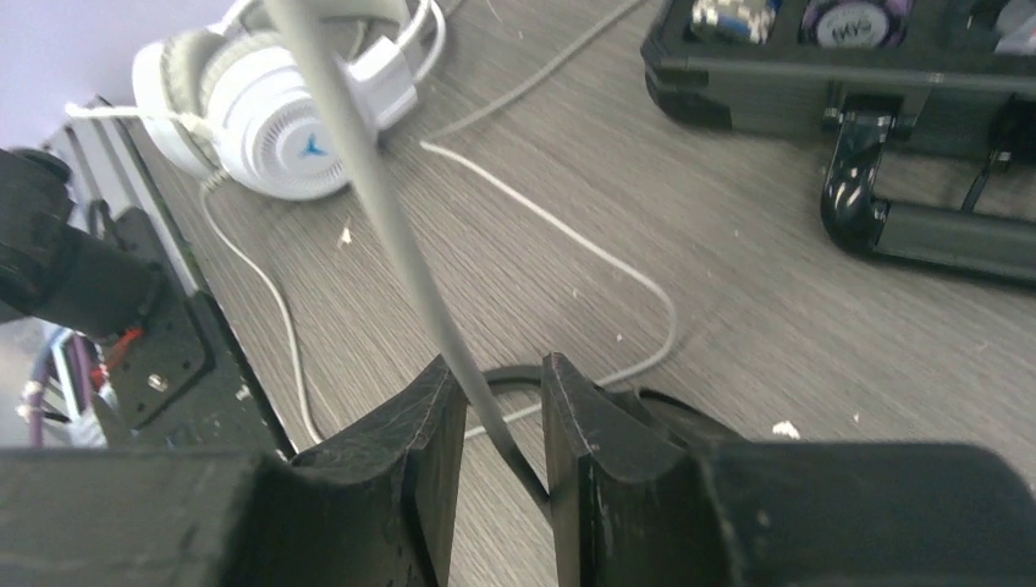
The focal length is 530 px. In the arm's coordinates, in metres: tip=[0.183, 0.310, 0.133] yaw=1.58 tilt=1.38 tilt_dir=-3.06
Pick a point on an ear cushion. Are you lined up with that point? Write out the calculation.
Ear cushion: pixel (188, 49)
Spot straight below the gripper: (587, 450)
Offset right in the image ~ -0.213 m
Offset up in the image ~ 0.238 m
Image right, in the arm's axes = (cos(yaw), sin(yaw)) = (cos(1.58), sin(1.58)) = (-0.009, 1.000)
Image up, in the arm's axes = (-sin(yaw), cos(yaw)) = (-1.000, -0.009)
Move = offset right * image right + offset up * image up = -0.213 * (-0.009, 1.000) + 0.238 * (-1.000, -0.009) = (-0.236, -0.215) m
Target = tip + move = (0.183, 0.310) + (-0.236, -0.215) = (-0.053, 0.095) m
Length of the move = sqrt((-0.236)**2 + (-0.215)**2) = 0.319 m
Lined up (within 0.02 m)? 0.319 >= 0.02, so no
